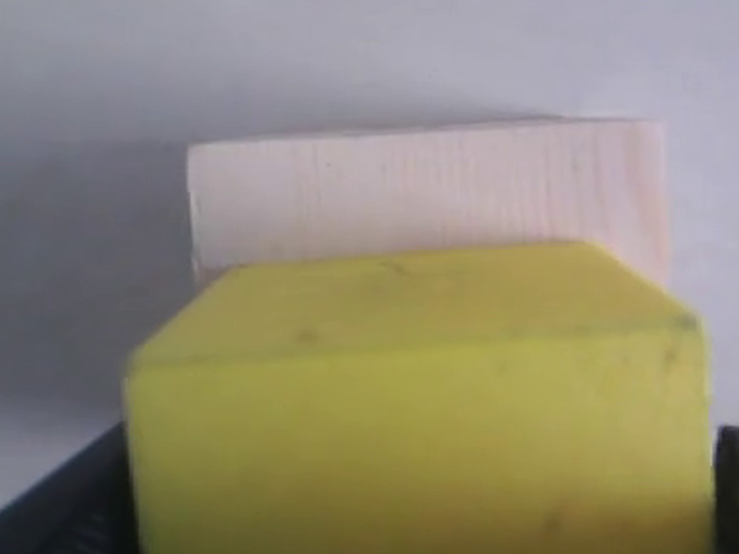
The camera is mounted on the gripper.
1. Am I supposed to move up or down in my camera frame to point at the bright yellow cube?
up
